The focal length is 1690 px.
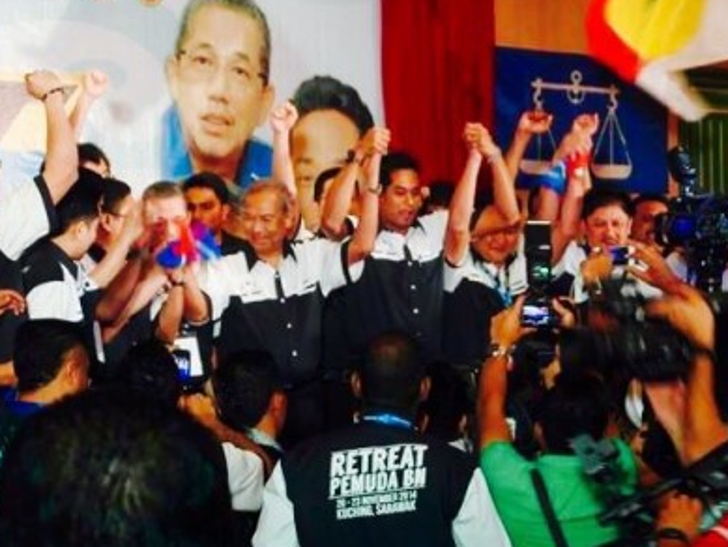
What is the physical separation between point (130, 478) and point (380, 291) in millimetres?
5263

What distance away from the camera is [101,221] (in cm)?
638

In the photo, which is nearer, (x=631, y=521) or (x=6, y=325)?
(x=631, y=521)

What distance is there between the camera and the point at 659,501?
3.02 metres

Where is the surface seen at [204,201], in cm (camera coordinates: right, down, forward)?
(-64, -29, 680)

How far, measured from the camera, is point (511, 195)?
7.19 meters

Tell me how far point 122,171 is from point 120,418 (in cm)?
661

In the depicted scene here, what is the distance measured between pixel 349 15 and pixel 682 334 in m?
5.88

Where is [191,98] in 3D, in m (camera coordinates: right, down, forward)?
(-0.86, -0.87, 8.42)

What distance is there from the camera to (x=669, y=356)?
329 cm

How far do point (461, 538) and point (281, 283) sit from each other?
2926 millimetres

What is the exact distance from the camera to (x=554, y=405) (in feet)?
12.6

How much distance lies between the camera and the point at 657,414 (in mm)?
3413

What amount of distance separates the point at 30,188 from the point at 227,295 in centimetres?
118

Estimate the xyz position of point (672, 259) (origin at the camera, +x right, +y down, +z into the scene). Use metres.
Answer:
(1.42, -0.06, 7.77)

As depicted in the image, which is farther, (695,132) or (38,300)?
(695,132)

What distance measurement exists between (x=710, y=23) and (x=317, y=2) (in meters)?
2.26

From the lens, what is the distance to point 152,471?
1.59 meters

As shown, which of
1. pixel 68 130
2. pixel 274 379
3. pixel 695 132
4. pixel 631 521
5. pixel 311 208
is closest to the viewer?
pixel 631 521

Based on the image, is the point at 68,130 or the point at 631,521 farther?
the point at 68,130

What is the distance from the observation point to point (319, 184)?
8.00m

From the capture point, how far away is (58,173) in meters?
5.88

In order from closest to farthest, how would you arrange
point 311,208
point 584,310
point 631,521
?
point 631,521 < point 584,310 < point 311,208
